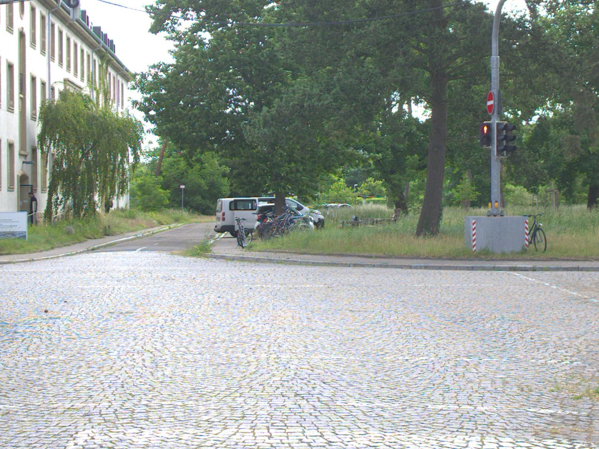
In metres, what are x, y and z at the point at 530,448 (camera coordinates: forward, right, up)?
(8.40, 1.46, -1.41)

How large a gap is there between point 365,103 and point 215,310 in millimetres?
24327

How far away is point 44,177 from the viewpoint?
210ft

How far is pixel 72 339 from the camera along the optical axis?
14.5 m

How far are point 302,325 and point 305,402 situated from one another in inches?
237

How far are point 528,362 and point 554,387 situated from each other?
5.32ft

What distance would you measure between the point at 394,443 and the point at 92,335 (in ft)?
22.9

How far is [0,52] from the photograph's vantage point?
53.8 meters

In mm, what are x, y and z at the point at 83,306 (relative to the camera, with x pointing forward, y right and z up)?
(18834, -3085, -1164)

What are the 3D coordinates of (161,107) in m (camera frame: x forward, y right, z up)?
(53.57, -5.60, 4.72)

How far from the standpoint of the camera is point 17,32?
2261 inches

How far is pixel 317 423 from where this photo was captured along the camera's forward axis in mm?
8913

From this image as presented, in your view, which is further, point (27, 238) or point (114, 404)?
point (27, 238)

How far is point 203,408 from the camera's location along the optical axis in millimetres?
9413

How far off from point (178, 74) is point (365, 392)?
144ft

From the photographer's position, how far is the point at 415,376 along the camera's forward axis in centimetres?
1148

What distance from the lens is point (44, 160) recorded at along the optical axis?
64751 millimetres

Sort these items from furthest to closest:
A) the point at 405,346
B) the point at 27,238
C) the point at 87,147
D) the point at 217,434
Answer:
1. the point at 87,147
2. the point at 27,238
3. the point at 405,346
4. the point at 217,434

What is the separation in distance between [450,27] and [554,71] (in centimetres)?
493

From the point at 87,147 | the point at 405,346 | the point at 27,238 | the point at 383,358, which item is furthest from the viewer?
the point at 87,147

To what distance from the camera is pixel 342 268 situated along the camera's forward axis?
29078 millimetres

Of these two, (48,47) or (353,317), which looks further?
(48,47)

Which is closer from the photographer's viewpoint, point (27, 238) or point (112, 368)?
point (112, 368)
